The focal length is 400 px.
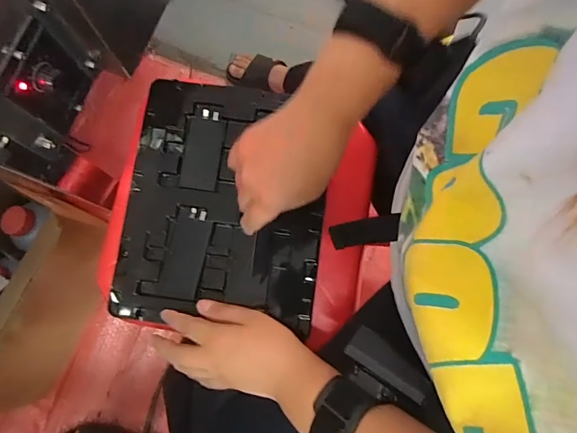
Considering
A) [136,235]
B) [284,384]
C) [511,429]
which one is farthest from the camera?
[136,235]

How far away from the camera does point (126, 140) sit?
942 millimetres

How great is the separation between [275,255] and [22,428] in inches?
30.90

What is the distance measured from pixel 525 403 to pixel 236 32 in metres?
1.078

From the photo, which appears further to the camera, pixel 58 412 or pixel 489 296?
pixel 58 412

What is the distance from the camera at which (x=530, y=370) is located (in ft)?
0.606

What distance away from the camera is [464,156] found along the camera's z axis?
246 mm

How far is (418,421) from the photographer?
0.312 metres

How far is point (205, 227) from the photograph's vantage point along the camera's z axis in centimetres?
45.6

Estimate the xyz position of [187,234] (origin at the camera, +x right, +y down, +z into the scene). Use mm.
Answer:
(-116, 20, 455)

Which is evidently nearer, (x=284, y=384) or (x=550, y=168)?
(x=550, y=168)

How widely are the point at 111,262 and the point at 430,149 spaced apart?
36.6cm

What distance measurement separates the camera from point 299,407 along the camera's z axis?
13.00 inches

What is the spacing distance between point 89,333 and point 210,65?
0.715 meters

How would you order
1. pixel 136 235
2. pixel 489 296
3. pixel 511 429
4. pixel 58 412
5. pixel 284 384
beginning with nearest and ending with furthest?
pixel 511 429
pixel 489 296
pixel 284 384
pixel 136 235
pixel 58 412

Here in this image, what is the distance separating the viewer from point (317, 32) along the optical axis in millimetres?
1067

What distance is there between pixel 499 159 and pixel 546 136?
22 mm

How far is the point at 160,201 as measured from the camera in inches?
18.00

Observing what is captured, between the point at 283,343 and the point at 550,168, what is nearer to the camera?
the point at 550,168

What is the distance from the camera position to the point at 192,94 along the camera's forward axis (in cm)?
47.8

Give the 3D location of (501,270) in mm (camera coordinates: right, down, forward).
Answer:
(105, 26, 205)

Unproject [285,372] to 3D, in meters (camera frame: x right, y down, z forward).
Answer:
(-0.003, 0.129, 0.340)

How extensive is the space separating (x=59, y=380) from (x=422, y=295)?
909 mm
